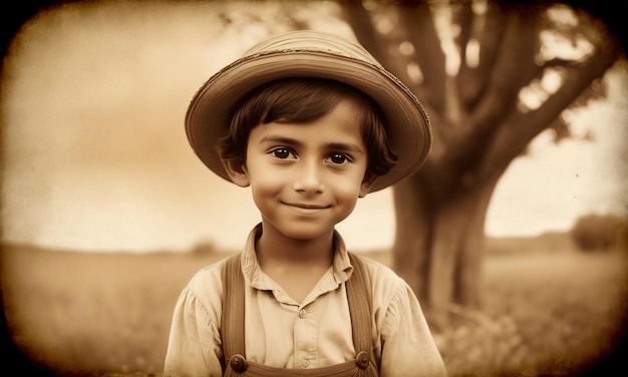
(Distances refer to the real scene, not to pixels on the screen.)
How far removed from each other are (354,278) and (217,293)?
49cm

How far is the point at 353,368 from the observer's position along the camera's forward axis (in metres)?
1.86

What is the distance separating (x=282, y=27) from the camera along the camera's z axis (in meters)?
4.28

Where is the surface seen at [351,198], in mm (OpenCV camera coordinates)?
(124, 31, 1835)

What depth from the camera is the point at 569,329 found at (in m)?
4.57

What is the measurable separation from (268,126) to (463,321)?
3371mm

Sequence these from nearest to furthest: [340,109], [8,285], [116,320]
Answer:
[340,109], [8,285], [116,320]

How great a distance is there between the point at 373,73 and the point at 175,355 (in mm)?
1177

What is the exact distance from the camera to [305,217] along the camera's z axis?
181 cm

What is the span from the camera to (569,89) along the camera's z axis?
3.99 meters

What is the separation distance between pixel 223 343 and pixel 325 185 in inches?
25.3

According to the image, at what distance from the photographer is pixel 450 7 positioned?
4.34 metres

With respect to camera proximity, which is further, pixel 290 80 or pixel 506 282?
pixel 506 282

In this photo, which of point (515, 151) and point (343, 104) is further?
point (515, 151)

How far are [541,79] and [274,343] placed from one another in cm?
341

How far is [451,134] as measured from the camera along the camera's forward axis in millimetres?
4207

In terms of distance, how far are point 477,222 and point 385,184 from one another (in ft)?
8.02

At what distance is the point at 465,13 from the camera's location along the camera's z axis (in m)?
4.38

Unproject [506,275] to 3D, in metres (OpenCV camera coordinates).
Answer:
(1.66, 0.75, 4.81)

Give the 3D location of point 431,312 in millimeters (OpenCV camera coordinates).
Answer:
(968, 1018, 4566)

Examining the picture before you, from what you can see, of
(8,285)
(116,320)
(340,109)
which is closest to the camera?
(340,109)

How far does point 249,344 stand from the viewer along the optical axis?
1.86 m
